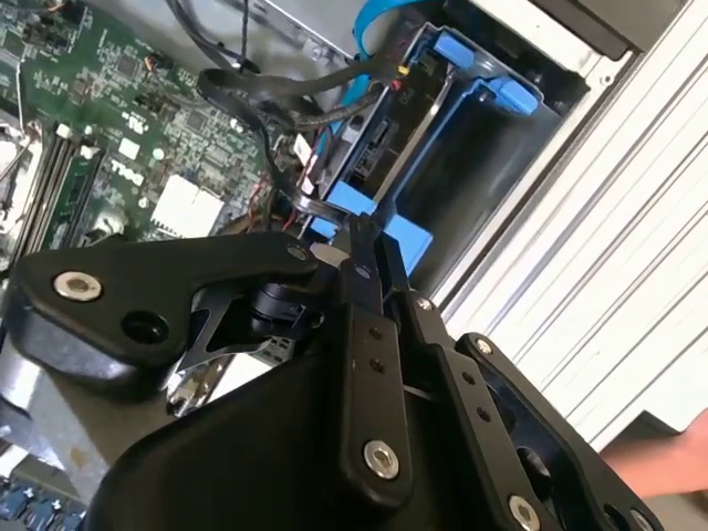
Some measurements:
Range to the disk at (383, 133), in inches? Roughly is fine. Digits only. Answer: 8
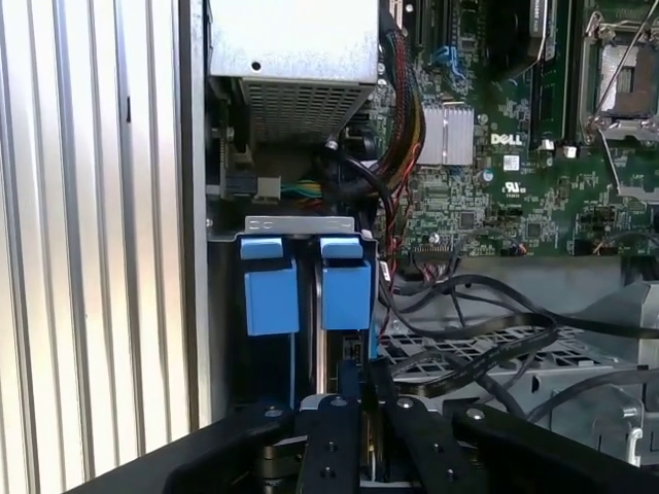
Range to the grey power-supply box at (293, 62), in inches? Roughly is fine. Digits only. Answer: 6
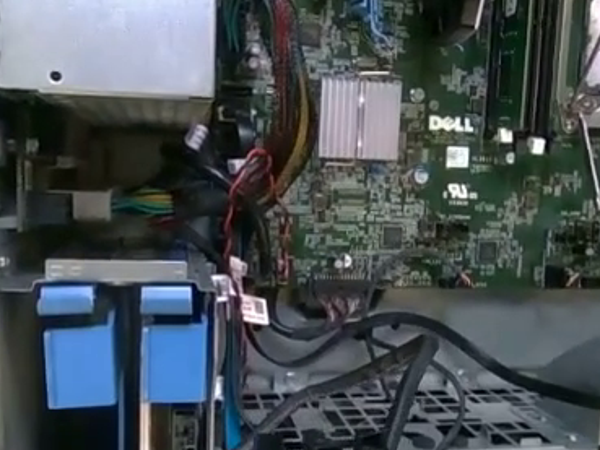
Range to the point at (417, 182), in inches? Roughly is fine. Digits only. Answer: 14
